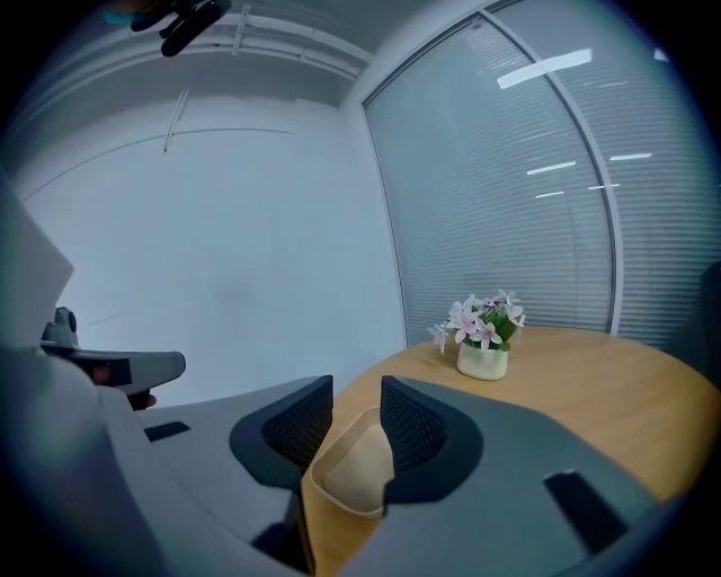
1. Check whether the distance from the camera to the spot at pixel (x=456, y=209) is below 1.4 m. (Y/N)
Y
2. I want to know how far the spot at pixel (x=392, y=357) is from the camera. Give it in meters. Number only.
0.520
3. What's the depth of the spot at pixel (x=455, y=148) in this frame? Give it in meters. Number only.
0.608
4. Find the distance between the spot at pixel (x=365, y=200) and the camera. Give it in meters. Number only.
1.154
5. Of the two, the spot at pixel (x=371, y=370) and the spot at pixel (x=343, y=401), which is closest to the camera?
spot at pixel (x=343, y=401)
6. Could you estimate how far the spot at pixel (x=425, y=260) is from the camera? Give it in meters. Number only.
0.903
